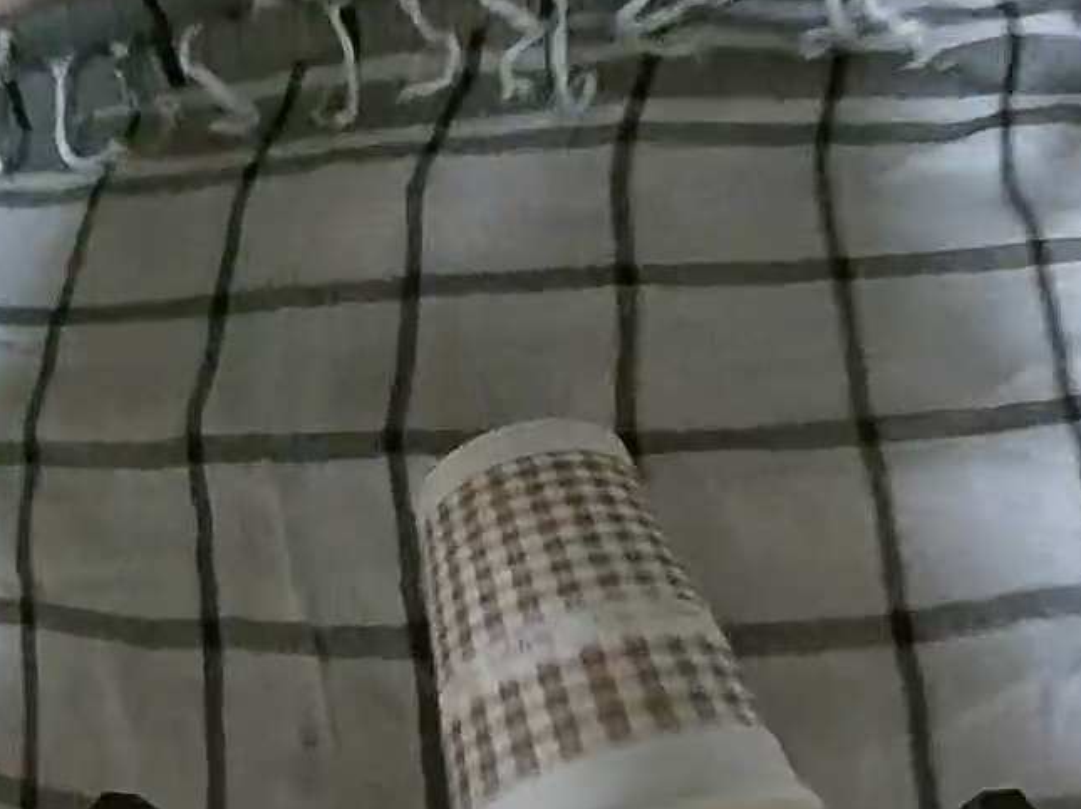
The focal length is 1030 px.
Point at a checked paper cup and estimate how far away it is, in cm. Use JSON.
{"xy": [612, 761], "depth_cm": 17.4}
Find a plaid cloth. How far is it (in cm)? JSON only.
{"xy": [82, 520], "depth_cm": 27.9}
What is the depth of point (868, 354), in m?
0.27
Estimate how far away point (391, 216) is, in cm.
30.6
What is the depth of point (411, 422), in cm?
27.8
